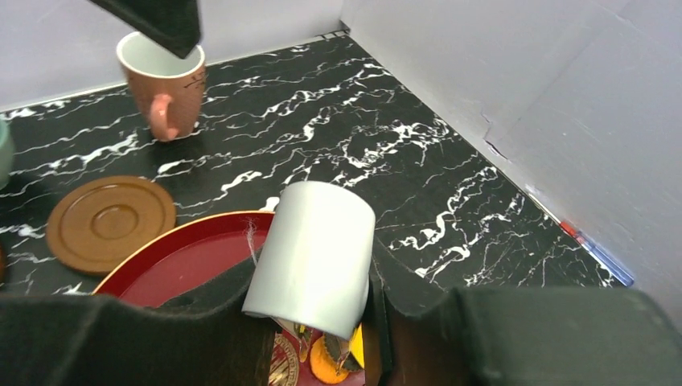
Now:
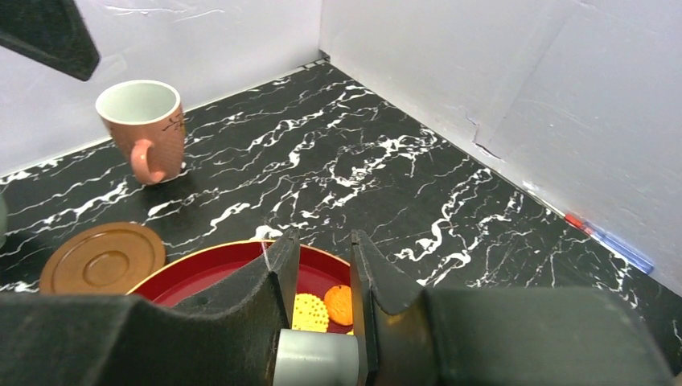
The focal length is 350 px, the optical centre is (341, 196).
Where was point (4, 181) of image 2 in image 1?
[6, 116]
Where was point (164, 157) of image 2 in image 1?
[180, 114]
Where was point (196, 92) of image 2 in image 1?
[213, 48]
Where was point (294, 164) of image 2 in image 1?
[308, 138]
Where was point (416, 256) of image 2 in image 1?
[419, 245]
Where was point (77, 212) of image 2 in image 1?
[85, 160]
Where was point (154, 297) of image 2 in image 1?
[164, 256]
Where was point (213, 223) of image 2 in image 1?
[224, 188]
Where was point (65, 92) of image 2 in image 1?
[76, 29]
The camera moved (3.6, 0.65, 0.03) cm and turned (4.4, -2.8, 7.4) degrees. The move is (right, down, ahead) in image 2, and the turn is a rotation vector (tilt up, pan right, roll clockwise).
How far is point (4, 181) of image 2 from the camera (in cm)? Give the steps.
Same point in image 1: (6, 116)
Lens distortion: small
With the camera's turn undone = (6, 116) rotated by (-4.4, 2.8, -7.4) degrees = (35, 187)
Shift in x = 35 - 4 = 31 px
Pixels from centre = 35 - 341 = -306 px
Depth = (focal length * move right - pixels from centre * move ahead) / shift = (350 * 3.6 - (-306) * 0.03) / 31 = (1260 - (-9.18)) / 31 = 1269.18 / 31 = 40.9 cm
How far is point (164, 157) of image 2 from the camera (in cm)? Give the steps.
Same point in image 1: (180, 114)
Lens distortion: small
With the camera's turn undone = (180, 114) rotated by (-4.4, 2.8, -7.4) degrees = (195, 163)
Shift in x = 195 - 164 = 31 px
Pixels from centre = 195 - 341 = -146 px
Depth = (focal length * move right - pixels from centre * move ahead) / shift = (350 * 3.6 - (-146) * 0.03) / 31 = (1260 - (-4.38)) / 31 = 1264.38 / 31 = 40.8 cm
